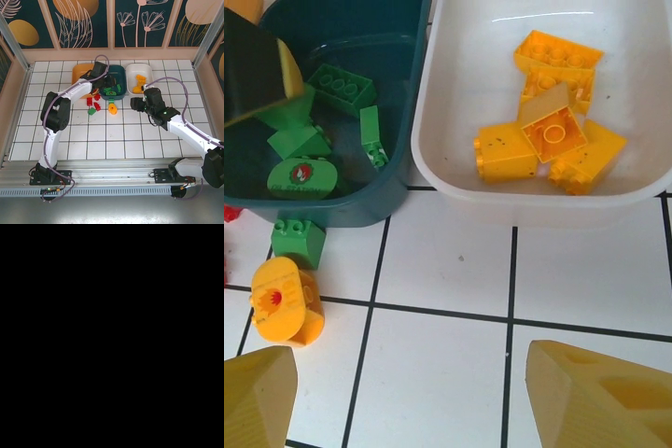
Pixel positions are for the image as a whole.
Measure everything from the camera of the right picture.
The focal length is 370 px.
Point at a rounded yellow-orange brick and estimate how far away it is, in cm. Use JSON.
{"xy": [287, 301], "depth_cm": 25.7}
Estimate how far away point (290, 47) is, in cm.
38.1
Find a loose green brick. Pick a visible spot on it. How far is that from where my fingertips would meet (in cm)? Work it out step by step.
Where the fingertips would meet: pixel (409, 363), depth ≈ 9.3 cm
Loose green brick: pixel (299, 241), depth ≈ 28.0 cm
Forward = object depth − fingertip depth = 28.0 − 9.3 = 18.7 cm
Right of the fingertips ≈ -7.9 cm
Down from the fingertips ≈ -2.4 cm
Distance = √(forward² + right² + down²) = √(18.7² + (-7.9)² + (-2.4)²) = 20.4 cm
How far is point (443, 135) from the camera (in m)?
0.31
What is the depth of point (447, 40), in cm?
31.2
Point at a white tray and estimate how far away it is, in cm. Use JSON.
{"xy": [467, 66], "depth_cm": 34.3}
